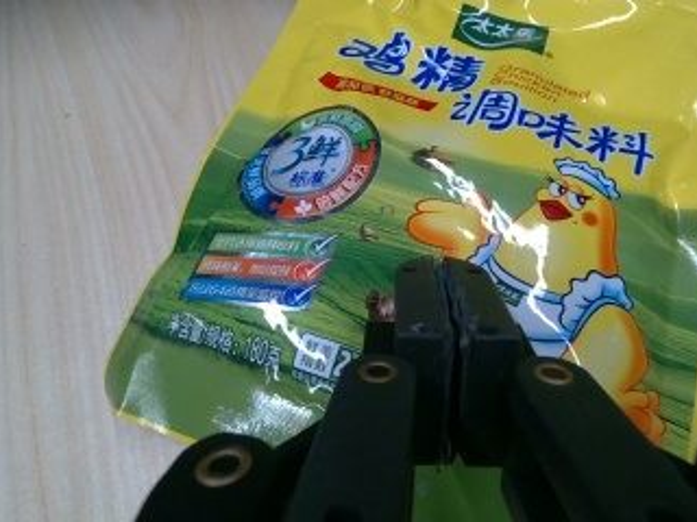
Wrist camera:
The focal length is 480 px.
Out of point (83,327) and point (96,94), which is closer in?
Point (83,327)

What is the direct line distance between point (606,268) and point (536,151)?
Approximately 1.5 in

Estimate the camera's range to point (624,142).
Approximately 5.2 in

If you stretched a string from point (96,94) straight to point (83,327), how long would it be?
Approximately 3.9 in

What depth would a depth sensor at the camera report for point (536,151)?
Approximately 5.0 in

